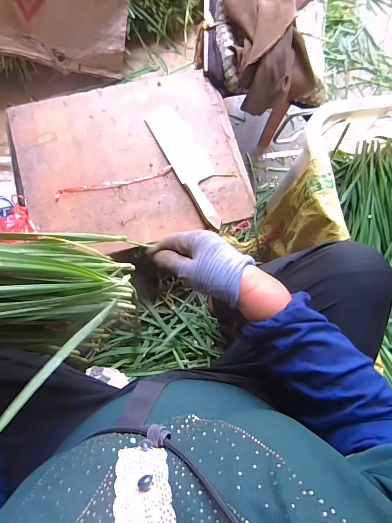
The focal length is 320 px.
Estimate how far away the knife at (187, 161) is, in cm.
63.6
